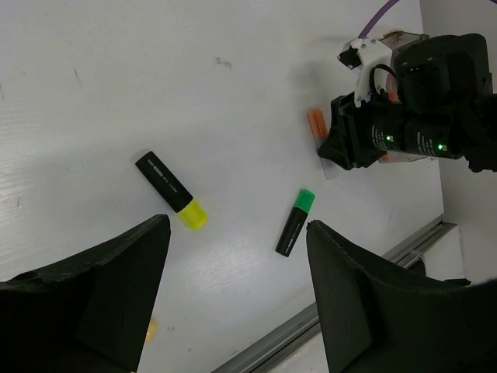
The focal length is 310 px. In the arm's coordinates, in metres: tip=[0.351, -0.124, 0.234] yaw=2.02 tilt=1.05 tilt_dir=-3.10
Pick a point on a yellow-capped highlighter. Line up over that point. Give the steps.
Yellow-capped highlighter: pixel (154, 170)
Spot straight below the gripper: (128, 210)
Gap right in the image ≈ 0.023 m
Gap up in the image ≈ 0.043 m
Image right, in the arm's axes = (cos(yaw), sin(yaw)) = (cos(2.02), sin(2.02)) = (-0.434, 0.901)
Image up, in the arm's axes = (-sin(yaw), cos(yaw)) = (-0.901, -0.434)
Move = gap right · image right + gap up · image up = 0.023 · (-0.434, 0.901) + 0.043 · (-0.901, -0.434) = (-0.049, 0.002) m
Goal = tip + move = (0.351, -0.124) + (-0.049, 0.002) = (0.302, -0.122) m
Distance to move = √((-0.049)² + 0.002²) = 0.049 m
Lined up already (within 0.02 m)? 0.049 ≥ 0.02, so no
